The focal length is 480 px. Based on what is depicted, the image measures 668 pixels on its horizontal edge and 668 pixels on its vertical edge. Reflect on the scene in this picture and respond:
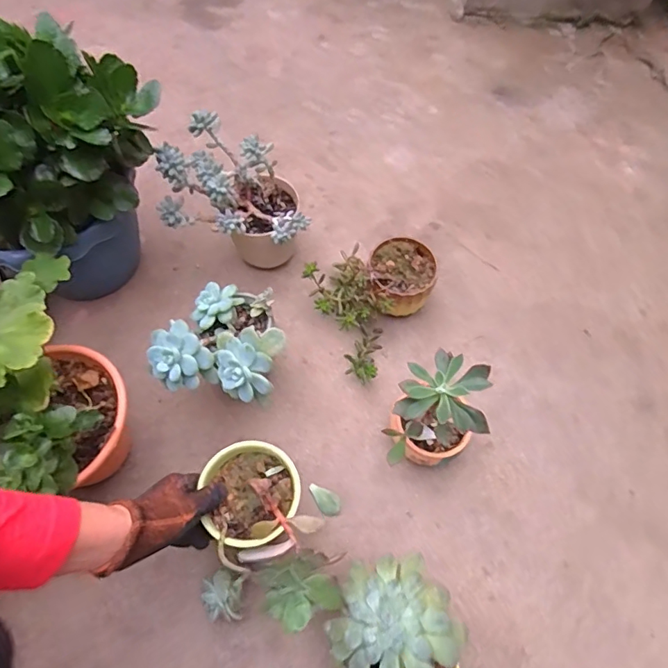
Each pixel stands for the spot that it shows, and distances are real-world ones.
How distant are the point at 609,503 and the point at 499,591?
0.623 feet

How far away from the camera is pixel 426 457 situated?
0.589 m

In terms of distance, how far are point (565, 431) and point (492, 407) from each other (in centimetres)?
9.9

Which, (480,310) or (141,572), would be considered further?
(480,310)

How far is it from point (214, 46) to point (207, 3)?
0.515 feet

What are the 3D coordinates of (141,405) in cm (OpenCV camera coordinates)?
(-26.6, 9.8, 66.4)

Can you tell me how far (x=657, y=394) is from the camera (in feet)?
2.249

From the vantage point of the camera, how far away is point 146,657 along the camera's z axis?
1.750ft

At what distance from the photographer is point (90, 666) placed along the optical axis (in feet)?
1.728

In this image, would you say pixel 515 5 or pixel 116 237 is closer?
pixel 116 237

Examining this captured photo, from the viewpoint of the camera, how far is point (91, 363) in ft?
1.874

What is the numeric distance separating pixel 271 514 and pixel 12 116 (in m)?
0.475

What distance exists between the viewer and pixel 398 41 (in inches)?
40.82

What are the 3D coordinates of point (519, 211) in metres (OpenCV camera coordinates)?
(0.322, -0.212, 0.832)

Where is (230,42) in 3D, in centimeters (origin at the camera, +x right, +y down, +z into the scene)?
(-21.6, -61.3, 100.8)

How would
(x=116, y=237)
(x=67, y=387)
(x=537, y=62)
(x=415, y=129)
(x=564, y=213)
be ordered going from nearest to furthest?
(x=67, y=387) → (x=116, y=237) → (x=564, y=213) → (x=415, y=129) → (x=537, y=62)

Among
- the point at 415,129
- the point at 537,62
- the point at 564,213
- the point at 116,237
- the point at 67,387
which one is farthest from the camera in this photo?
the point at 537,62

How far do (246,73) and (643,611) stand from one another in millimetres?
1083

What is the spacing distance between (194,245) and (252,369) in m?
0.353

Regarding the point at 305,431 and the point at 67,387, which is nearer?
the point at 67,387

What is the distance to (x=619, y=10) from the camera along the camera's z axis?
1045 millimetres

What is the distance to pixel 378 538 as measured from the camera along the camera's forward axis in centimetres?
59.0

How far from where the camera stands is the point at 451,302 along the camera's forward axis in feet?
2.436
